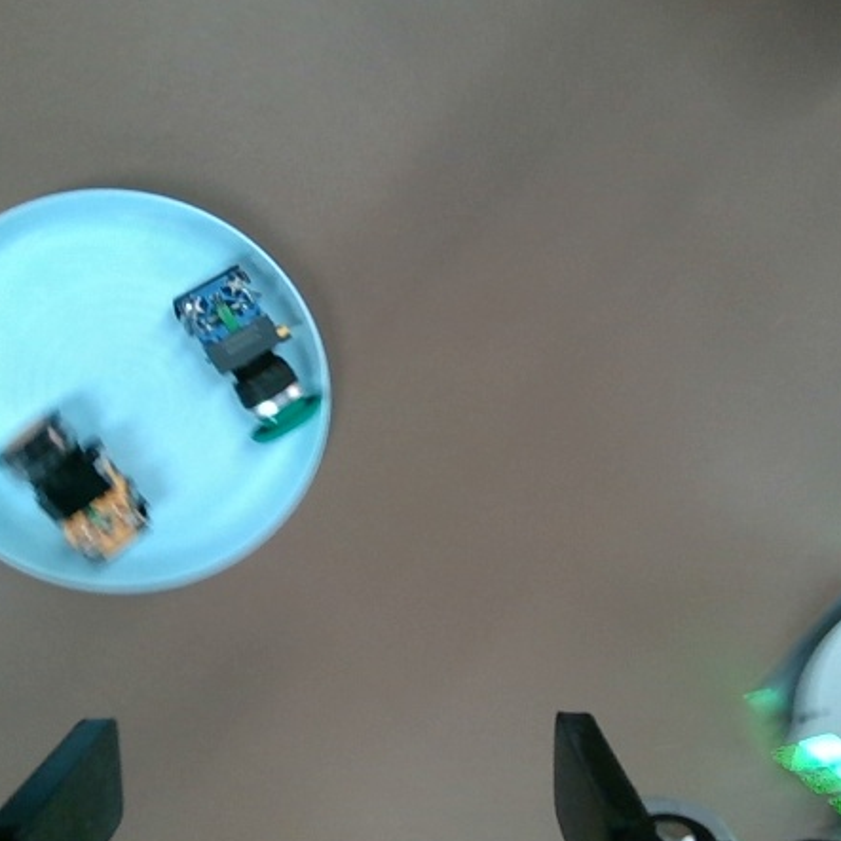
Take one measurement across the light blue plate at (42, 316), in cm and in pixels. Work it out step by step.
True size ≈ 18.5 cm
Edges: (112, 190), (112, 593)
Apparent size = 593 − 190 = 403 px
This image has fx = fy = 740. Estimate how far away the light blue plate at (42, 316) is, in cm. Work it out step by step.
Distance from the camera = focal length × true size ÷ apparent size = 740 × 18.5 ÷ 403 = 34.0 cm
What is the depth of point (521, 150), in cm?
37.3
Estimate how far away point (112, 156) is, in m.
0.321
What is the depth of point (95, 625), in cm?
37.6
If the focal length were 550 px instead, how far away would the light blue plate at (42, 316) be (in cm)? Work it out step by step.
Distance from the camera = focal length × true size ÷ apparent size = 550 × 18.5 ÷ 403 = 25.2 cm
